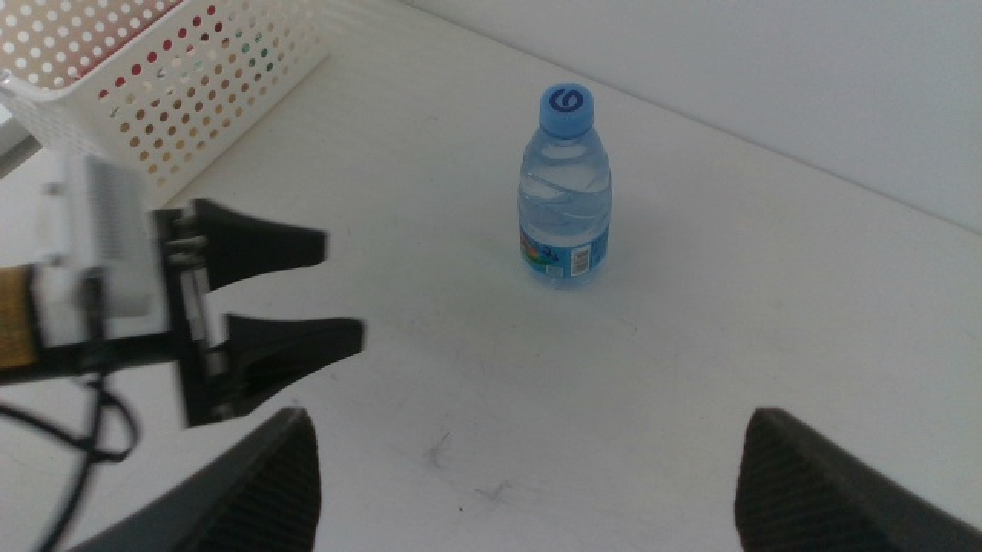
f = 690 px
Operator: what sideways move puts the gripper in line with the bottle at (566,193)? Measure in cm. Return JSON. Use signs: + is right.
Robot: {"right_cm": 3.9}
